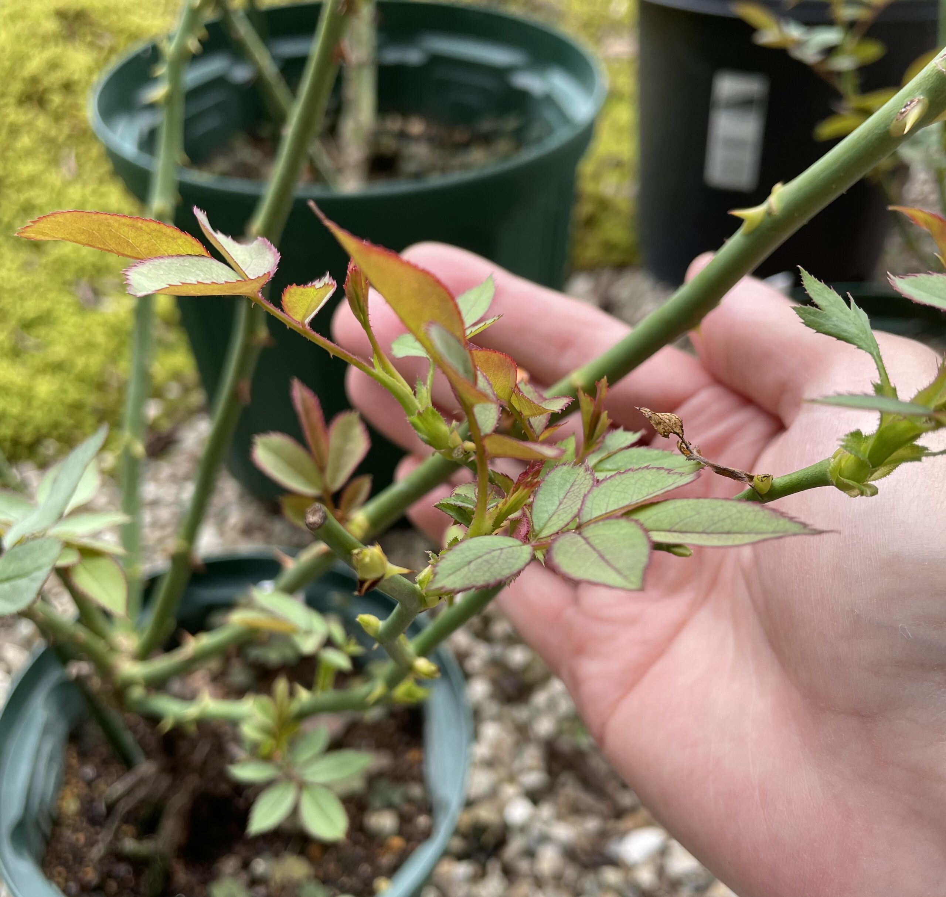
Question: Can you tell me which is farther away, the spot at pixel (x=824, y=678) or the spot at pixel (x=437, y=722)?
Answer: the spot at pixel (x=437, y=722)

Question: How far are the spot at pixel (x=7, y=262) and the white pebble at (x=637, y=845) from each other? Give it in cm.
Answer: about 42.9 centimetres

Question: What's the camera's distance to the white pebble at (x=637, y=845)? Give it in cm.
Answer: about 45.0 centimetres

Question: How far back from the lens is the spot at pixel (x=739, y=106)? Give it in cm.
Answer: about 59.6 centimetres

